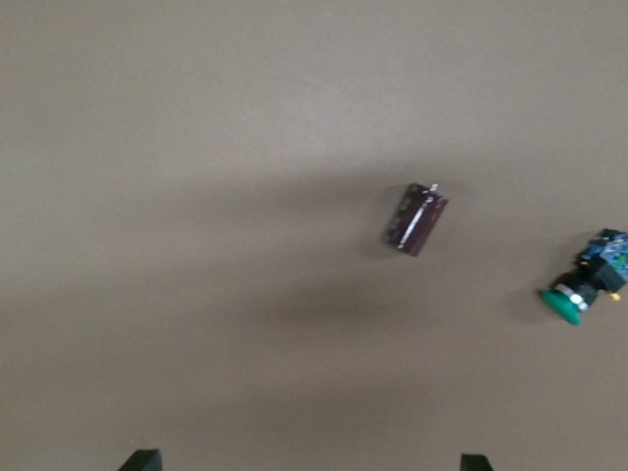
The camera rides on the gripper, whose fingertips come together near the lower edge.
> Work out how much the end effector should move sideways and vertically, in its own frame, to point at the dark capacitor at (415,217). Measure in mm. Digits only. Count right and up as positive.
[+64, +80]
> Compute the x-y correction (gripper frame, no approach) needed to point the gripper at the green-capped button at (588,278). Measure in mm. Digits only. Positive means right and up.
[+204, +33]
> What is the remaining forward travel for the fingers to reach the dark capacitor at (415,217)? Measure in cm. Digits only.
23.2
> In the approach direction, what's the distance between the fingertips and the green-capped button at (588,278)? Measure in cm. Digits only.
24.2
